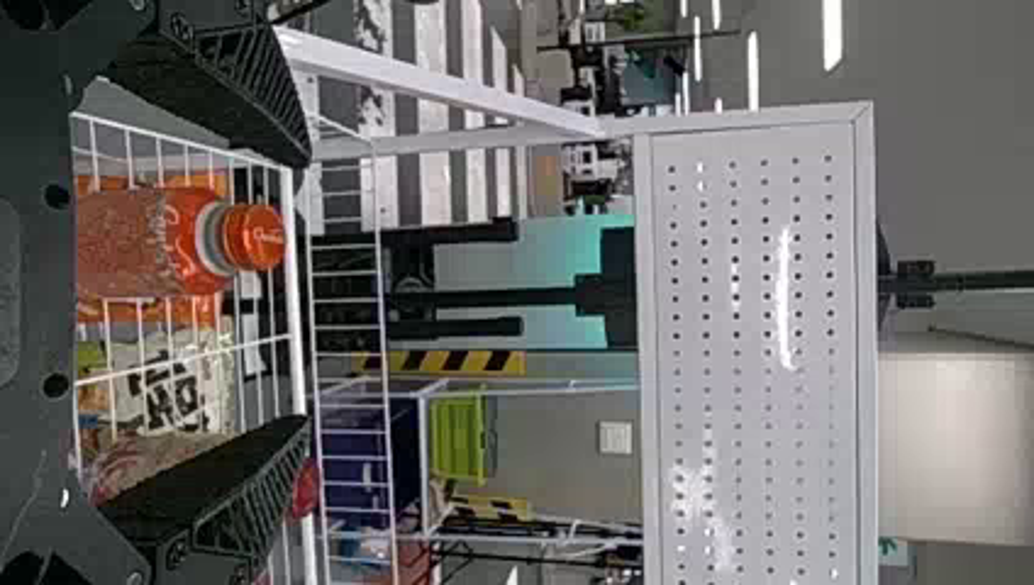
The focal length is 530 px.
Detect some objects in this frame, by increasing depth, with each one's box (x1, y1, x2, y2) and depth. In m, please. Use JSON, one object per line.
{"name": "white perforated metal rack", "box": [280, 32, 878, 585], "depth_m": 0.451}
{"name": "green plastic crate", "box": [432, 397, 495, 485], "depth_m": 1.928}

